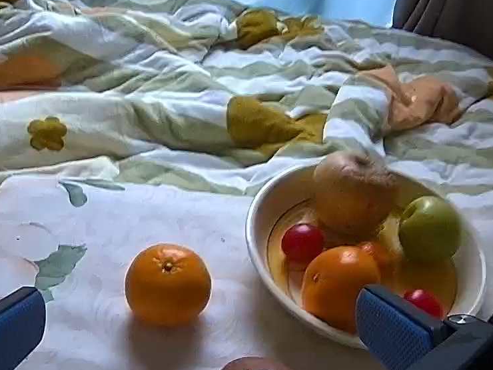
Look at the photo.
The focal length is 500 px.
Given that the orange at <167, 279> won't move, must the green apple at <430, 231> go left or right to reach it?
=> left
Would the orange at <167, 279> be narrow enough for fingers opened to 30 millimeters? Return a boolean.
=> false
